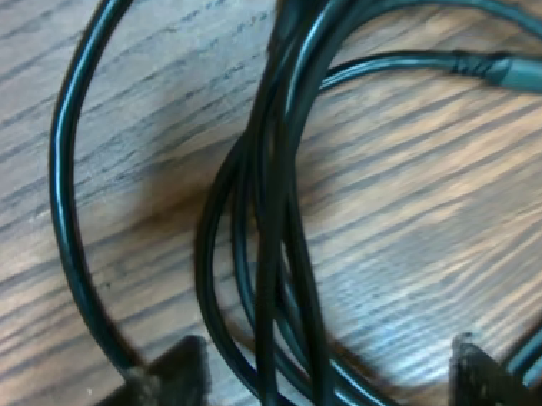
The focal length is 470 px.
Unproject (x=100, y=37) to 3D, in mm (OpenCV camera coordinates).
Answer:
(-42, -41, 122)

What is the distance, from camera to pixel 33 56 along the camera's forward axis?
123mm

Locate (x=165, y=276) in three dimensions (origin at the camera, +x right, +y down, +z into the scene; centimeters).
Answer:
(-2.9, 2.0, 13.4)

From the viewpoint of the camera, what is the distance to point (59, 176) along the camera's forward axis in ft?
0.414

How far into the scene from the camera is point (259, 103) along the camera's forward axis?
0.119m

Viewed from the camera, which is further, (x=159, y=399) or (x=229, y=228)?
(x=229, y=228)

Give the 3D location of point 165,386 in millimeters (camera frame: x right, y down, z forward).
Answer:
(-16, 29, 75)

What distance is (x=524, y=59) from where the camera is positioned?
127mm

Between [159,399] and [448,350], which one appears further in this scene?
[448,350]

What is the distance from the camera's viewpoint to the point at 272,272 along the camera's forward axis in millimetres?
110

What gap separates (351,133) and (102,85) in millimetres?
67

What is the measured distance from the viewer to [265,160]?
11.9 centimetres

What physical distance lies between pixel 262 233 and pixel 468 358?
0.170 feet

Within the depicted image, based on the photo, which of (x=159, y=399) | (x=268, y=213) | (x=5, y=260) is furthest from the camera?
(x=5, y=260)

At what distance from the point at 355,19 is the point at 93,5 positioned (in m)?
0.066

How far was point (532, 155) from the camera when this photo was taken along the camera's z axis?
0.452 feet

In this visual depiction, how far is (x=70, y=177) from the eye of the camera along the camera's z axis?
12.8 cm

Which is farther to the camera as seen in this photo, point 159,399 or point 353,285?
point 353,285

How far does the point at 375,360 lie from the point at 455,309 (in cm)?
3.1

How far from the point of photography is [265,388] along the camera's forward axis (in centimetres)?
12.1

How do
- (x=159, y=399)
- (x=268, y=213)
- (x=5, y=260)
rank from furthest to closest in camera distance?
1. (x=5, y=260)
2. (x=268, y=213)
3. (x=159, y=399)

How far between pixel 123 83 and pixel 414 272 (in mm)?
98

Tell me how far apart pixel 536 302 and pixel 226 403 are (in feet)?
0.347
